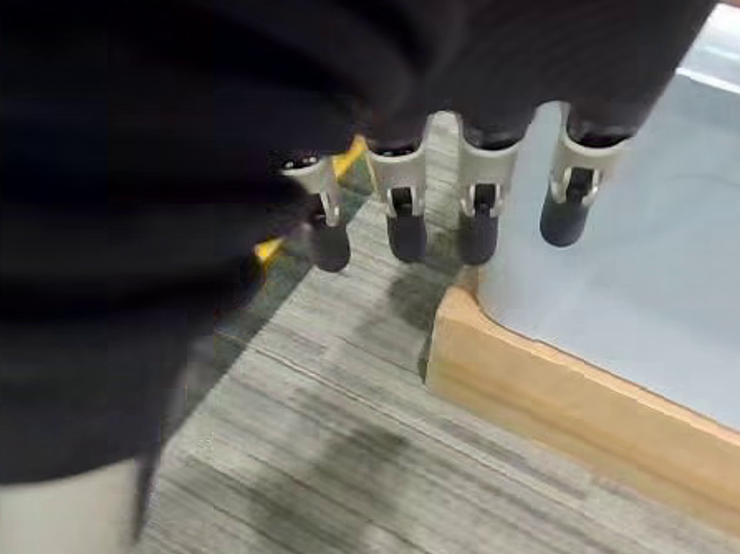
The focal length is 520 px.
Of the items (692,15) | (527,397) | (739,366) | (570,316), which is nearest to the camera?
(692,15)

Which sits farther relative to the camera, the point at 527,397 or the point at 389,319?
the point at 389,319

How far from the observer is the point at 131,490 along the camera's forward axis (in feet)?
0.268

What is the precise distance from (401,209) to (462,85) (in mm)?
104

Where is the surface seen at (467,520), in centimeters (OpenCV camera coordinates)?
(10.9, 27.1, 56.0)

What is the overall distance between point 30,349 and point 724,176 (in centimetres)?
32.5

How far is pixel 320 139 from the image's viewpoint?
2.71 inches

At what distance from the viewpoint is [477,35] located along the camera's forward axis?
0.257ft

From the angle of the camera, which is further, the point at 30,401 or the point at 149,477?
the point at 149,477

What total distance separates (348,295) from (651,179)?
448 mm

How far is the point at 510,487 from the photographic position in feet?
1.906

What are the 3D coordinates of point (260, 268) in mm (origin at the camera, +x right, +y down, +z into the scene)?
(-16, -1, 78)

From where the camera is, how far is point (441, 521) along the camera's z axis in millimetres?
557

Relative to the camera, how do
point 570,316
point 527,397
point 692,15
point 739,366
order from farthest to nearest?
point 527,397
point 570,316
point 739,366
point 692,15

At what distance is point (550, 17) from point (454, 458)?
1.906 ft

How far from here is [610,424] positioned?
521 millimetres

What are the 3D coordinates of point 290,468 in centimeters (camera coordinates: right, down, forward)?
(-8.9, 21.6, 57.8)

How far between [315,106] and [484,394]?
566 mm

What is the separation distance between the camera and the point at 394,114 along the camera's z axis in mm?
84

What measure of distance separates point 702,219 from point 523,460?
38.6 cm

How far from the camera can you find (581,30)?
0.080 meters

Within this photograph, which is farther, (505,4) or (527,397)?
(527,397)

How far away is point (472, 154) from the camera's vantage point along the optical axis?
168 mm
